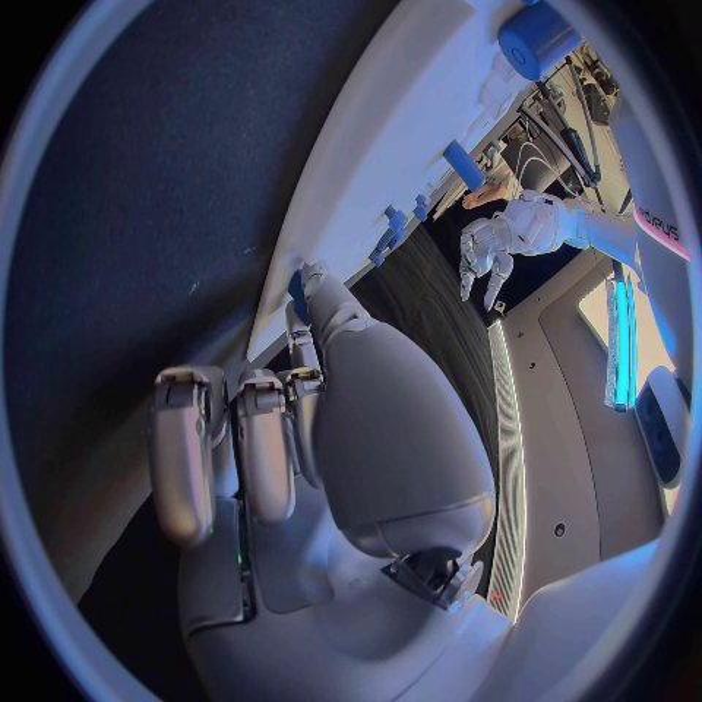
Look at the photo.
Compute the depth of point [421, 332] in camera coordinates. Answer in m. That's 1.10 metres.
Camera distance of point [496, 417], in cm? Its depth is about 149 centimetres.
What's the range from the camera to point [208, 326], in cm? Approximately 8 centimetres.
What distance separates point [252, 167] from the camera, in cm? I'd say 4 centimetres.
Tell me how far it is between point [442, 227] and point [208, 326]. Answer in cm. I'd say 283 centimetres.
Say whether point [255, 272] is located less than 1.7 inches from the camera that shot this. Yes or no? no
